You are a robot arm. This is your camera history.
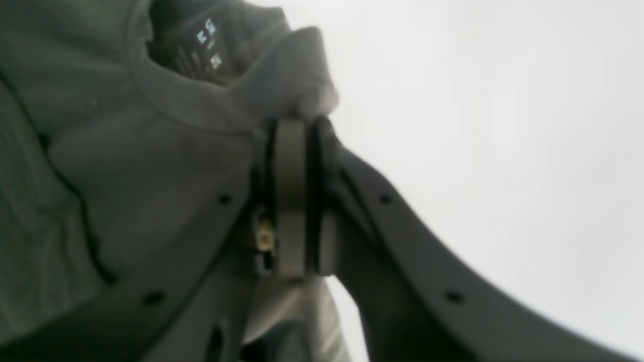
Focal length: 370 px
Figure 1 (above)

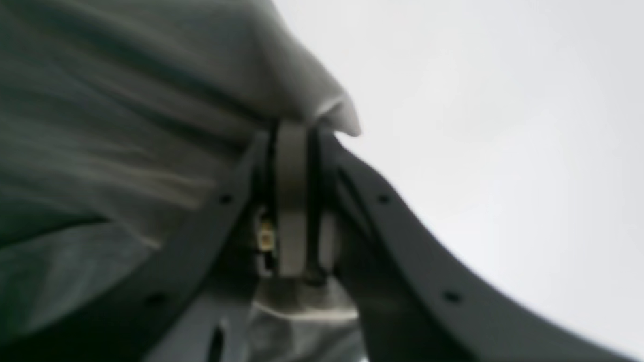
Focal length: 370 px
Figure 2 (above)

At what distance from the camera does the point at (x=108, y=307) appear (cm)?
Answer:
I'd say 5.5 cm.
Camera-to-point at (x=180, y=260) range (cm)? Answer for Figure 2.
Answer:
I'd estimate 6.6 cm.
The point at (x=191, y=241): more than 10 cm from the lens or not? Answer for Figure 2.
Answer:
No.
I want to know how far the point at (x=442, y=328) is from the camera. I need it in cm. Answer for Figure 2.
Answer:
Approximately 5.4 cm.
